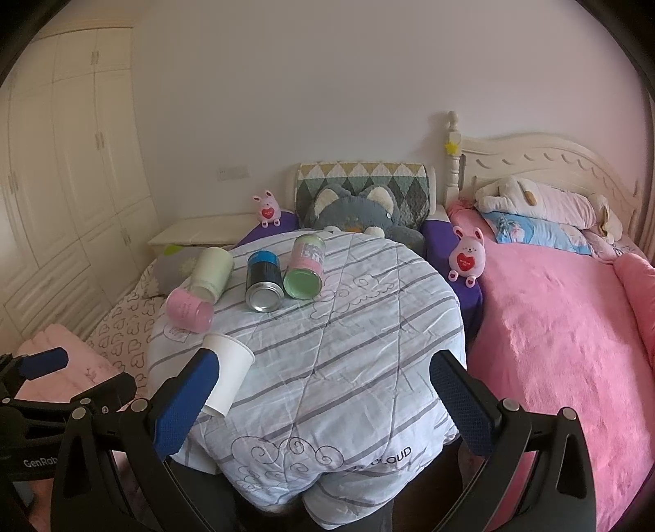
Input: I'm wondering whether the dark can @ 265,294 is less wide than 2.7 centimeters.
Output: no
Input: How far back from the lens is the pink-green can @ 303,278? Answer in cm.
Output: 41.6 centimeters
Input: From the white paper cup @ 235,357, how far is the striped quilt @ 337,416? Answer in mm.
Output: 135 millimeters
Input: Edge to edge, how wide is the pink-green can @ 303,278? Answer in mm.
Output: 58 millimeters
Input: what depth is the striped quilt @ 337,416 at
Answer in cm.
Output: 25.0 centimeters
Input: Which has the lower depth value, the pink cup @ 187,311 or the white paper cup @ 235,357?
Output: the white paper cup
